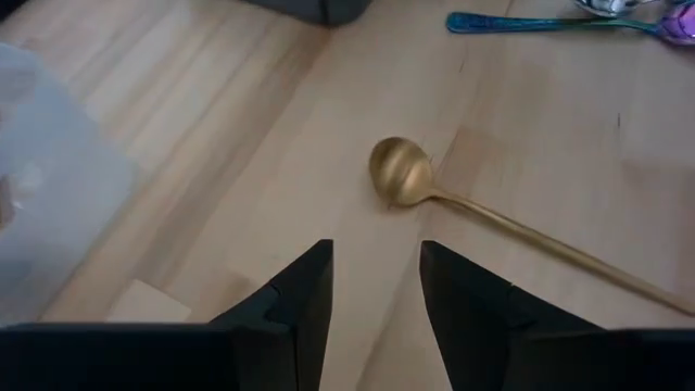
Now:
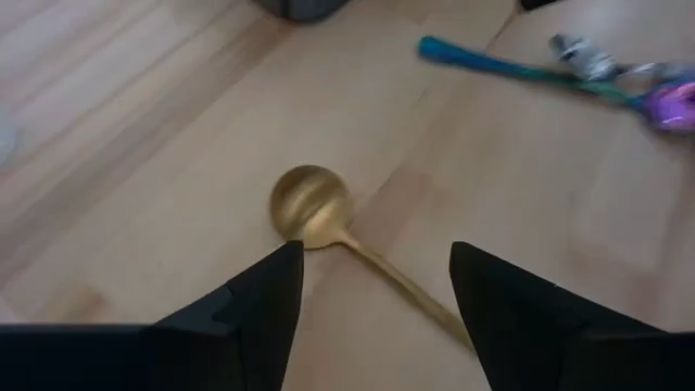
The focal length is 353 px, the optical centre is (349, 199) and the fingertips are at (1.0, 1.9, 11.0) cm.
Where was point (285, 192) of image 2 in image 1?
[381, 162]
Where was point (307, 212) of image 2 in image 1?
[402, 175]
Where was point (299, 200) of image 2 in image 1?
[392, 166]
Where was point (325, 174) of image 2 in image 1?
[405, 142]
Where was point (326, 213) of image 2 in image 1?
[415, 174]
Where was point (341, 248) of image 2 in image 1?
[432, 201]
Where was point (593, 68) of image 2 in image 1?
[608, 7]
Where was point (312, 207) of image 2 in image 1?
[404, 171]
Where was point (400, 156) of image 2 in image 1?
[458, 117]
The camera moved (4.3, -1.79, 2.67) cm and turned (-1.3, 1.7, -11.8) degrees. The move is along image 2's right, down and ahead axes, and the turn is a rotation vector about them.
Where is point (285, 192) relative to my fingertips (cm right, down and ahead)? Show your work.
Match in image 1: (381, 162)
Lens distortion: small
Without the rotation = (381, 162) rotated by (1.3, -1.7, 11.8) degrees = (378, 160)
Disparity in x = 378 − 285 = 93 px
Pixels from centre = 378 − 349 = 29 px
Depth = (focal length × move right − pixels from centre × move ahead) / disparity = (353 × 4.3 − 29 × 2.67) / 93 = (1517.9 − 77.43) / 93 = 1440.47 / 93 = 15.5 cm
Right of the camera = (x − centre x) × depth / focal length = (285 − 349) × 15.5 / 353 = -2.8 cm
Down from the camera = (y − centre y) × depth / focal length = (192 − 199) × 15.5 / 353 = -0.3 cm
From the fingertips = (right, down, depth) − fingertips = (-2.8, -0.3, 15.5) − (1.0, 1.9, 11.0) = (-3.8, -2.2, 4.5) cm
Between the fingers? no
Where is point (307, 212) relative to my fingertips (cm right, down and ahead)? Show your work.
Match in image 1: (402, 175)
Lens distortion: small
Without the rotation = (402, 175) rotated by (1.3, -1.7, 11.8) degrees = (396, 177)
Disparity in x = 396 − 307 = 89 px
Pixels from centre = 396 − 349 = 47 px
Depth = (focal length × move right − pixels from centre × move ahead) / disparity = (353 × 4.3 − 47 × 2.67) / 89 = (1517.9 − 125.49) / 89 = 1392.41 / 89 = 15.6 cm
Right of the camera = (x − centre x) × depth / focal length = (307 − 349) × 15.6 / 353 = -1.9 cm
Down from the camera = (y − centre y) × depth / focal length = (212 − 199) × 15.6 / 353 = 0.6 cm
From the fingertips = (right, down, depth) − fingertips = (-1.9, 0.6, 15.6) − (1.0, 1.9, 11.0) = (-2.9, -1.3, 4.6) cm
Between the fingers? no
